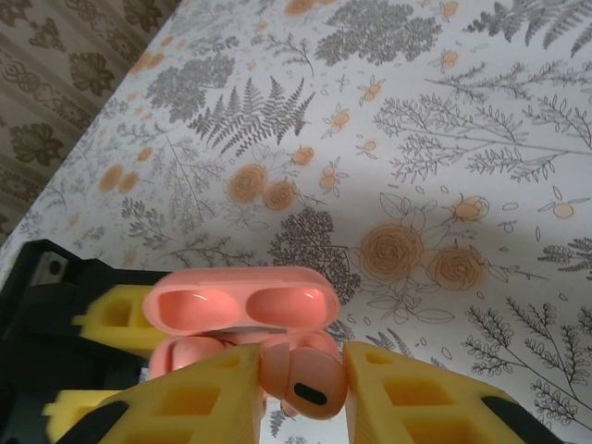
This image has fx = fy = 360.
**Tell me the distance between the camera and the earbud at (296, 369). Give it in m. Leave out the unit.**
0.084

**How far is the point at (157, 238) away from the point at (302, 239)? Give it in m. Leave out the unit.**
0.160

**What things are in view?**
Pink earbud case, earbuds, yellow gripper, floral tablecloth

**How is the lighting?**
Fairly dim and soft

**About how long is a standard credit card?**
A standard credit card is about 8.6 centimetres long.

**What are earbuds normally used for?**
Listening to audio

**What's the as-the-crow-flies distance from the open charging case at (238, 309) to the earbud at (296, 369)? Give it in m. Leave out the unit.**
0.034

